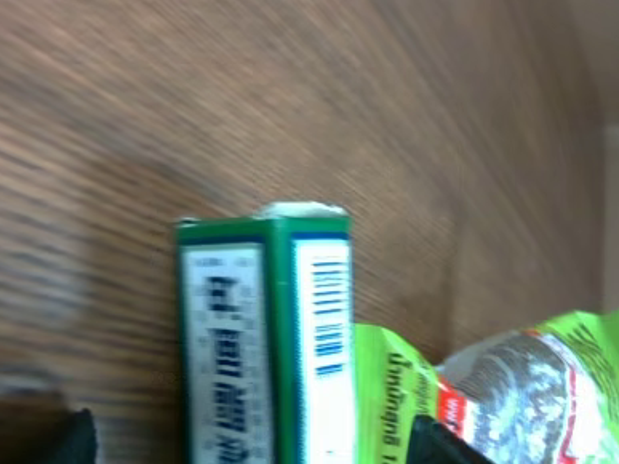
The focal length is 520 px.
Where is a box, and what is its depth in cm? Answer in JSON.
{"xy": [264, 263], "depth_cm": 9.7}
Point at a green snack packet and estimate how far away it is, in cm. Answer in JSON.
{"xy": [535, 394], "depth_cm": 17.2}
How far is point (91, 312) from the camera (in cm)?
10.2
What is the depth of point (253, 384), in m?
0.10
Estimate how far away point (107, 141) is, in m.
0.11
